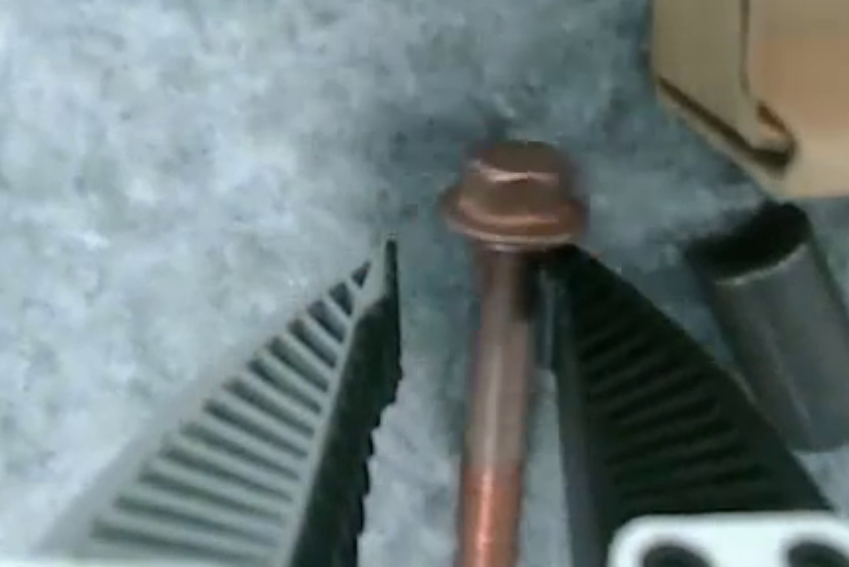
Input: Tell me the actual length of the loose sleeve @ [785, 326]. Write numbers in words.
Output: Thirty-five millimetres
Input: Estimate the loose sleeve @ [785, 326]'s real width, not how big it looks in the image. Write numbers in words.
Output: Seventeen millimetres
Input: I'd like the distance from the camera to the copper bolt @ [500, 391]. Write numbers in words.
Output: One hundred twenty-six millimetres
